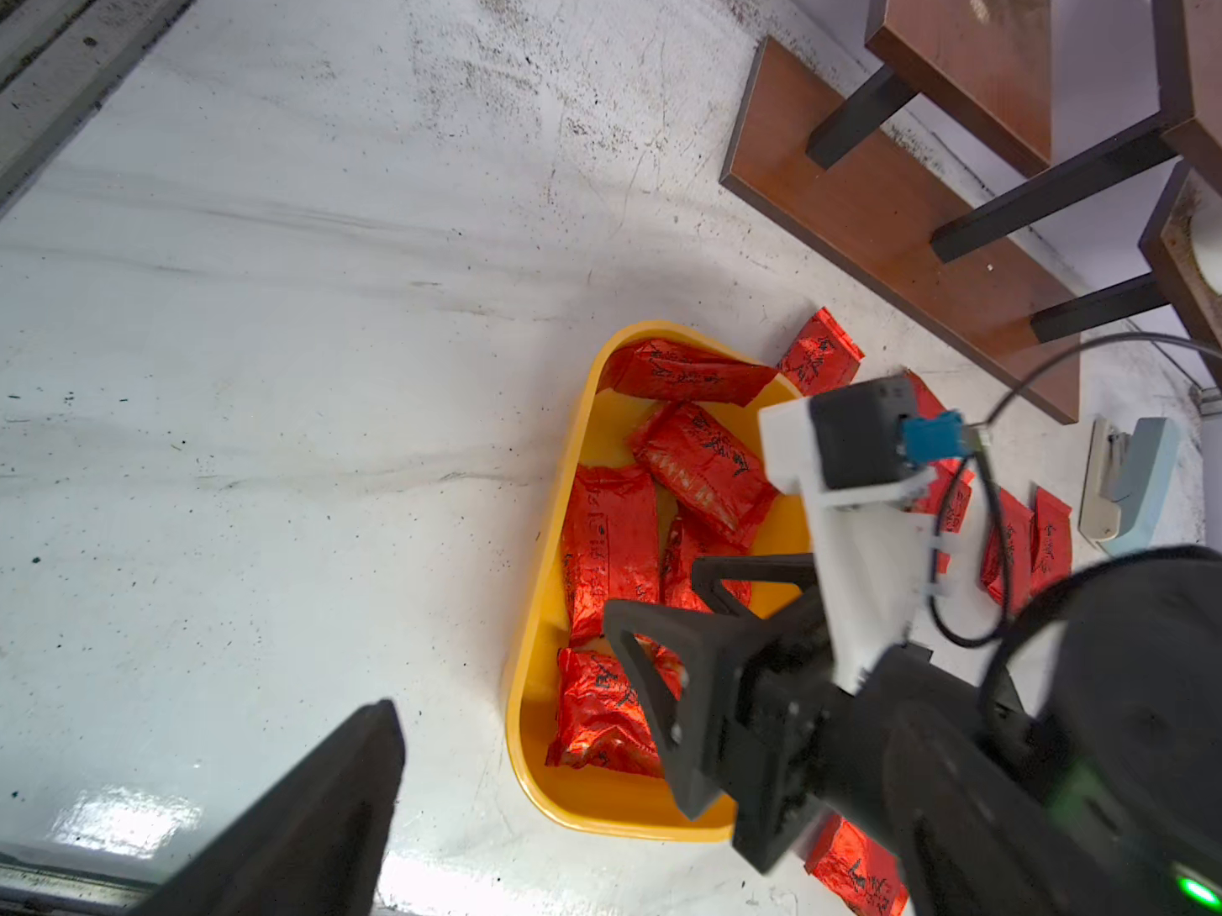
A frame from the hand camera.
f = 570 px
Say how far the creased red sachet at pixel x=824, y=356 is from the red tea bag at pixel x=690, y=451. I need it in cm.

roughly 15.0 centimeters

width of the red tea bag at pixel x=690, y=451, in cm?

roughly 5.6 centimeters

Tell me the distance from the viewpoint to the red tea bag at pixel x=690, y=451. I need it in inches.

roughly 14.2 inches

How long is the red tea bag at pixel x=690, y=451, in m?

roughly 0.096 meters

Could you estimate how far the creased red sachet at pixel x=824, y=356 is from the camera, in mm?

roughly 440 millimeters

